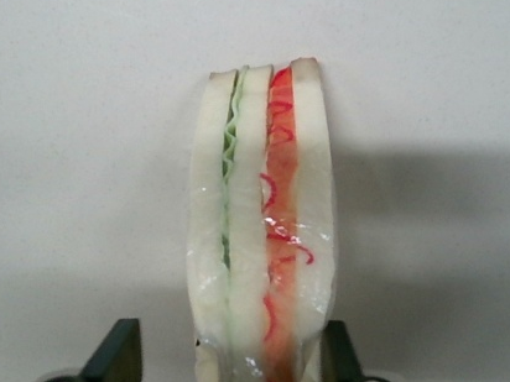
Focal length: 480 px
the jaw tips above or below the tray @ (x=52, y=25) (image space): below
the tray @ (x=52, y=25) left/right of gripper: left
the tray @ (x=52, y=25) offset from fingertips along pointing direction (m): 0.061
